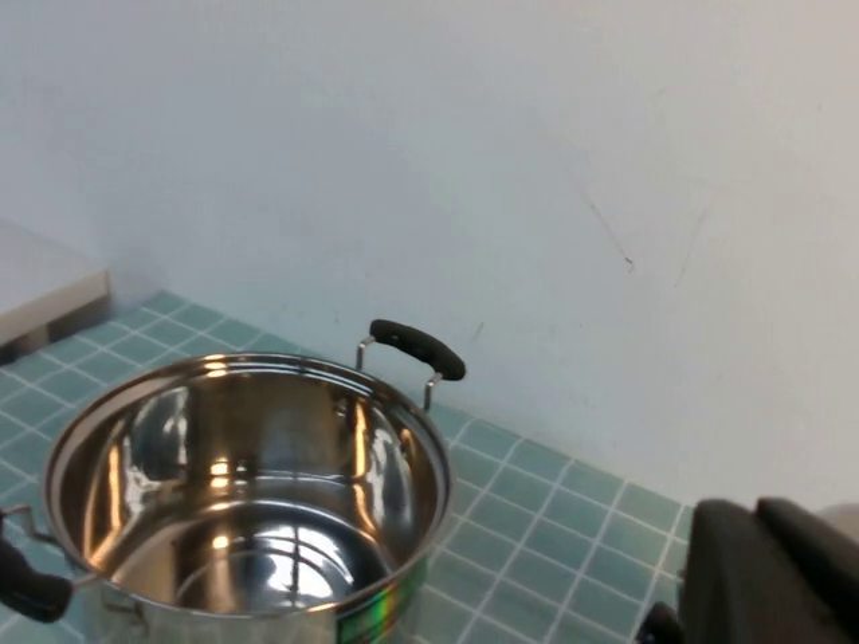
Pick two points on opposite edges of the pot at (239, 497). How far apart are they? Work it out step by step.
Physical span ≈ 23.2 cm
Opposite edges: (43, 482), (451, 482)
Apparent span = 451 - 43 = 408 px
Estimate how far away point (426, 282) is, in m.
0.753
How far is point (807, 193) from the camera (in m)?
0.583
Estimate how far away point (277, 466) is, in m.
0.608
